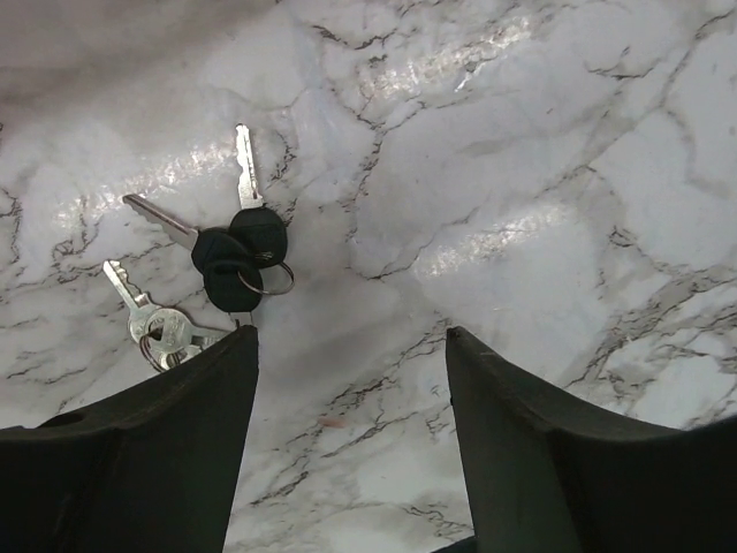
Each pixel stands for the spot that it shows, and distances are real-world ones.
Straight-line distance, point 112,454 to point 534,482: 2.6 inches.
Straight-line distance, point 407,90 to point 683,234: 5.7 inches.
Straight-line distance, point 165,37 to point 98,334: 4.6 inches.
From where the picture was taken, point 407,90 is about 6.9 inches away.
